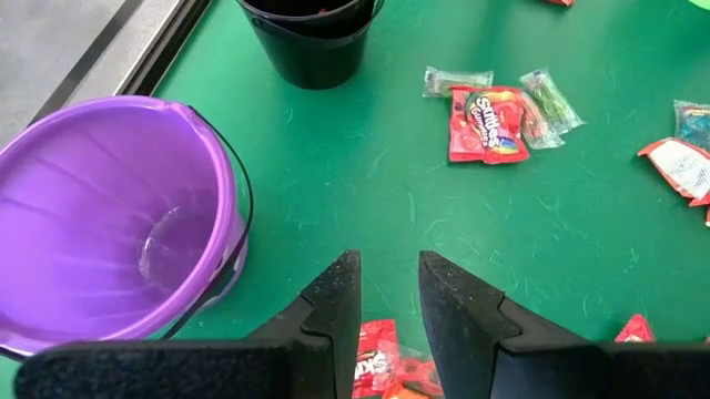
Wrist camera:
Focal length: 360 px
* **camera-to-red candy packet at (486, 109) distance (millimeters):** 371
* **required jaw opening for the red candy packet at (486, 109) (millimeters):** 68
